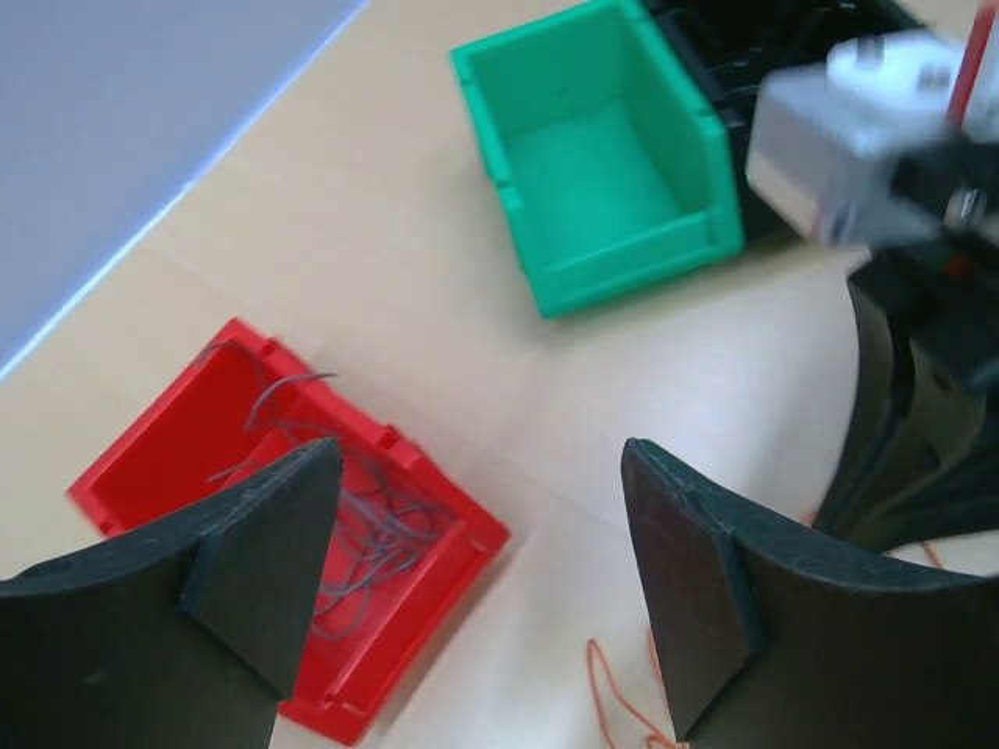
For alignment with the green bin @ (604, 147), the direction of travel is right.
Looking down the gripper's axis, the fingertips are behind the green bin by 31.3 centimeters.
